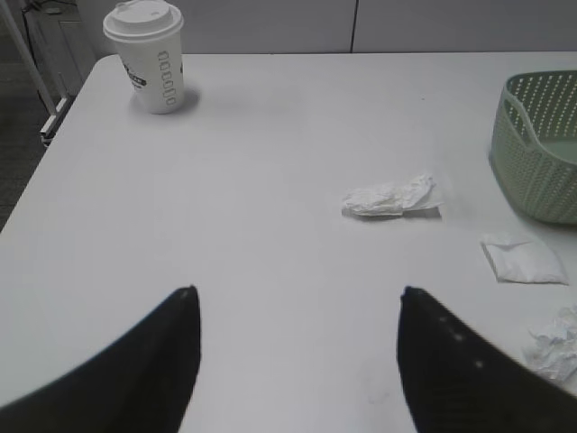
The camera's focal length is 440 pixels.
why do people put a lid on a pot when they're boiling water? the lid traps heat, so the water comes to a boil faster.
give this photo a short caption white table with scattered crumpled tissues
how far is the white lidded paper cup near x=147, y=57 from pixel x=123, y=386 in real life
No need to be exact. about 502 millimetres
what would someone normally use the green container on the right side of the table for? it's a basket, so it's normally used for holding or storing small things.
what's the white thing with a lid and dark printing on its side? it's a disposable paper cup, the kind used for takeaway drinks.
